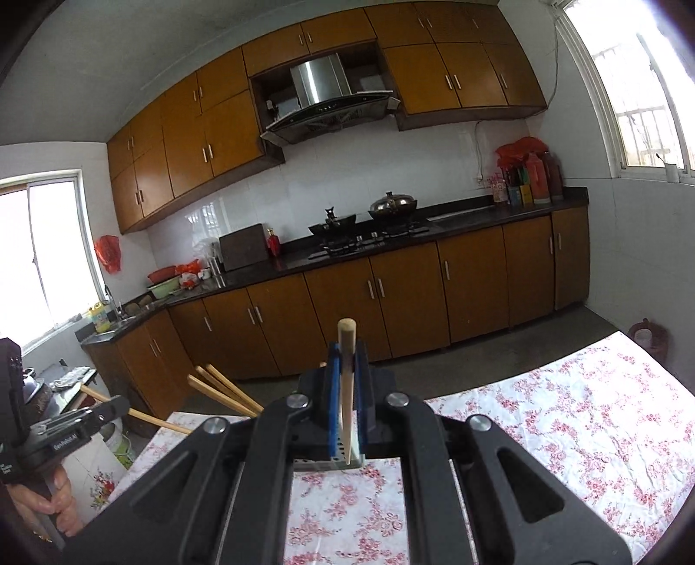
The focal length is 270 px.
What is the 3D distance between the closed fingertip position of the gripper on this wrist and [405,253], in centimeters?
133.5

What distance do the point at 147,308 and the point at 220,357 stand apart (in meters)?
0.75

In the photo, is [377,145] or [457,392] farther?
[377,145]

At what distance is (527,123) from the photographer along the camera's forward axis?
1.53m

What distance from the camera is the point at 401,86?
1299mm

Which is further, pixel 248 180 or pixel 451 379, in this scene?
pixel 248 180

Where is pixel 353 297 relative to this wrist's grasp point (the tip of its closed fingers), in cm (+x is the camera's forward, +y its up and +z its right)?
(138.5, -4.5, 4.0)

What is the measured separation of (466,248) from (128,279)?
8.839ft

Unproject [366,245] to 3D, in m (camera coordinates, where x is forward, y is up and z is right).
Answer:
(1.496, 0.213, 0.114)

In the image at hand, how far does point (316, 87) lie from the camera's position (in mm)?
1388

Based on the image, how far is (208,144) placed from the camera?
58.84 inches

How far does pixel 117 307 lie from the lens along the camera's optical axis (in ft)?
5.12

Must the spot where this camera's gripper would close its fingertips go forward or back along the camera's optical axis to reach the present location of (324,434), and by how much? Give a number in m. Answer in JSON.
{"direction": "back", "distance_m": 0.066}

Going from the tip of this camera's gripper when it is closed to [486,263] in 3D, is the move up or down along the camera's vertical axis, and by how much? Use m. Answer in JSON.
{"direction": "up", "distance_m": 0.151}

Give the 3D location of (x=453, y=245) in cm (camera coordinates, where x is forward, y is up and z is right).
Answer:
(137.1, 20.9, 58.6)

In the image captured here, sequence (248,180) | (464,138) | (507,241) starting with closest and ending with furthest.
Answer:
(507,241), (464,138), (248,180)

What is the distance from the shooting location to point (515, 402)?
0.39m

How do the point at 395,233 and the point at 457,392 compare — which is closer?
the point at 457,392

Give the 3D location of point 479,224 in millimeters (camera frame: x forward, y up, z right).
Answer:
(1325, 325, 737)

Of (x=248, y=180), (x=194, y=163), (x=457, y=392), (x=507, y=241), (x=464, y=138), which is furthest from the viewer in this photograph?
(x=248, y=180)

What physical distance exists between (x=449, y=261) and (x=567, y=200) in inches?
41.15

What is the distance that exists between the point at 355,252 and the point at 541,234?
1.15m

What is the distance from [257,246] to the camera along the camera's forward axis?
2.00 meters

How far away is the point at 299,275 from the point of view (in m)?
1.50

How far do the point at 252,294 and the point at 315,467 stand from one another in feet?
4.34

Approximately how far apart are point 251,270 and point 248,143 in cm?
88.2

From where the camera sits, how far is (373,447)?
0.06 metres
